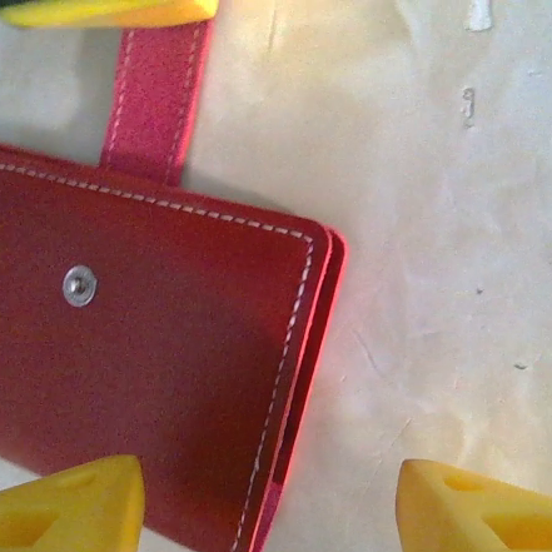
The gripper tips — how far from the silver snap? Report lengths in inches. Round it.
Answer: 2
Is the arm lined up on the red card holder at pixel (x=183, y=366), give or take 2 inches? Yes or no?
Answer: yes
